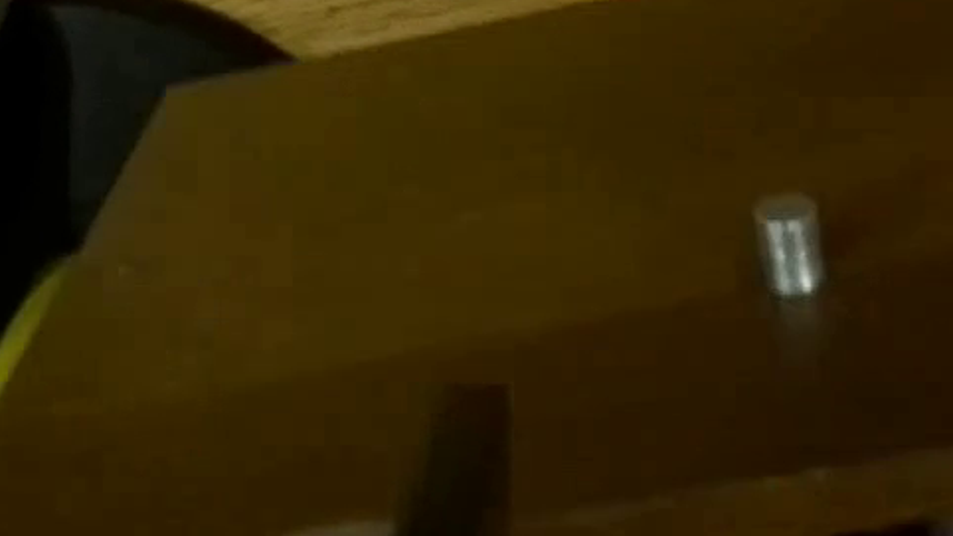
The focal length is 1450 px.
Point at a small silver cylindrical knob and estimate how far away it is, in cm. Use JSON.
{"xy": [789, 214], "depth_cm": 28.6}
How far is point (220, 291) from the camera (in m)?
0.332
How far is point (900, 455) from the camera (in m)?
0.244
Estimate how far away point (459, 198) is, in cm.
34.6
